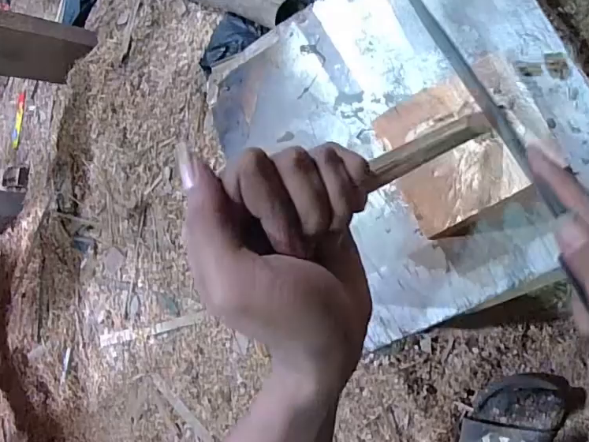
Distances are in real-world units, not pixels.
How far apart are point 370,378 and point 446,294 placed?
0.276m

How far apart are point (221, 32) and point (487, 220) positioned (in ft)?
1.867

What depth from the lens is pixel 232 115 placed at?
1.515 ft

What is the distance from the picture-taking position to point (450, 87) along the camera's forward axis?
1.107ft

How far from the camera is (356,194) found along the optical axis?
235 millimetres

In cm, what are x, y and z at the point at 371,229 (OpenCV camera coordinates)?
(6.2, 0.7, 38.8)

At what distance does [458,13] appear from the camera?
14.61 inches

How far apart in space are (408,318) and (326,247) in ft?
0.560

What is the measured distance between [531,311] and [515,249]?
0.183 meters

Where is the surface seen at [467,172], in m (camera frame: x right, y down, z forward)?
(0.119, -0.035, 0.321)

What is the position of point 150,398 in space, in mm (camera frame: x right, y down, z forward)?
(-287, 310, 839)

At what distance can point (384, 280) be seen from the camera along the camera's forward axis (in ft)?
1.244

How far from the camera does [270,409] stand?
0.817 feet

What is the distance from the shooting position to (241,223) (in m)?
0.214

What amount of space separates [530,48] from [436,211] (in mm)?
161

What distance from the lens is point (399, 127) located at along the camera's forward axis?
0.345 m

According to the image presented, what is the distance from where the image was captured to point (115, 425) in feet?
3.024
